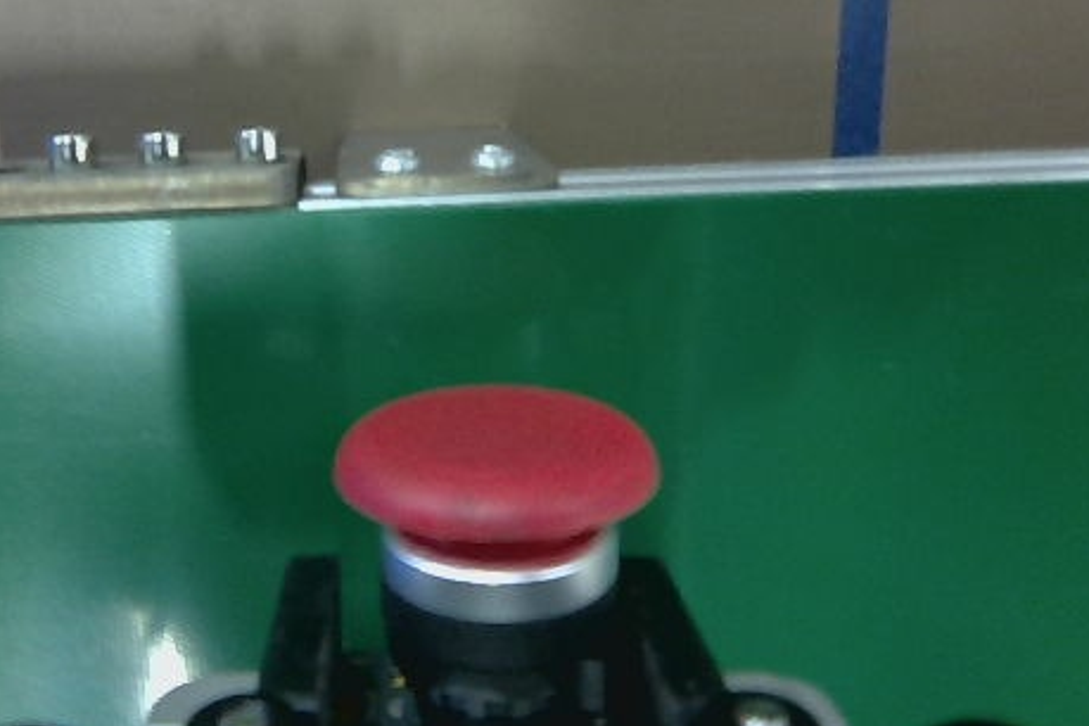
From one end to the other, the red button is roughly 0.04 m.
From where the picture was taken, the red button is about 0.14 m away.
